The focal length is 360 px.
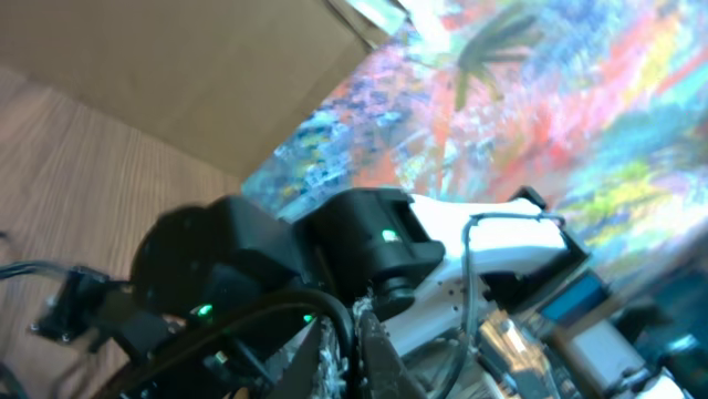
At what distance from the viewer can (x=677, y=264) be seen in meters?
3.178

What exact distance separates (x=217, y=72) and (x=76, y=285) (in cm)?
57.1

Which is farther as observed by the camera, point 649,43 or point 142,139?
point 649,43

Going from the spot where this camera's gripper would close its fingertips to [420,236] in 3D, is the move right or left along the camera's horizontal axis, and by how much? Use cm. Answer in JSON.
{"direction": "right", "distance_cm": 4.9}

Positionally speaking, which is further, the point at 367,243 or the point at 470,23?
the point at 470,23

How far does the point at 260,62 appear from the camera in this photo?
0.718 m

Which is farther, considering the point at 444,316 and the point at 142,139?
the point at 142,139

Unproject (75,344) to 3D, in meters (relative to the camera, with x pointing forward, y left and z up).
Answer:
(0.223, 0.175, -0.090)

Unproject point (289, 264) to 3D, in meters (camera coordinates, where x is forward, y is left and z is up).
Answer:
(0.201, 0.037, -0.036)

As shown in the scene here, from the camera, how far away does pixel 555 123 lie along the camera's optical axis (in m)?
1.195

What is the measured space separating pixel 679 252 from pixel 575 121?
2.637 metres

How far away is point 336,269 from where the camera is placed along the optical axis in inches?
9.13

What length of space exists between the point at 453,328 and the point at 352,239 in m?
0.246

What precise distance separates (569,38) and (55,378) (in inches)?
48.23

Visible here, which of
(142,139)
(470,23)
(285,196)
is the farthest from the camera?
(285,196)

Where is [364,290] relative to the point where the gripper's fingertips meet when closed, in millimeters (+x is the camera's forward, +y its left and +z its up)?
(127, -7, -22)

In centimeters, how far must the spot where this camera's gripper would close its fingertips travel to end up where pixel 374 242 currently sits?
13.4

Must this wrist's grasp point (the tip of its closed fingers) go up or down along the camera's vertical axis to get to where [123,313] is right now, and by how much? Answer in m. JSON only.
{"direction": "down", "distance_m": 0.041}

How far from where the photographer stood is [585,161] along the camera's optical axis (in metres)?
1.432

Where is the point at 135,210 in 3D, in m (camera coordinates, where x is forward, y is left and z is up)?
(0.582, 0.358, -0.016)

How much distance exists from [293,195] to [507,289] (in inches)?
28.49

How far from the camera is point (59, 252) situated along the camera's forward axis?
0.446m

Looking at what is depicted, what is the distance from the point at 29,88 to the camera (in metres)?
0.583

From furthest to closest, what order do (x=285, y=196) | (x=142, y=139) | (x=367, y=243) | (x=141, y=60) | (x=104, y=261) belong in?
(x=285, y=196)
(x=142, y=139)
(x=141, y=60)
(x=104, y=261)
(x=367, y=243)

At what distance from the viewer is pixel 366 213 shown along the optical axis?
0.246 metres

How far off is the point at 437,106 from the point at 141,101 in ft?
2.288

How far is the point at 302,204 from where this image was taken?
1.056 m
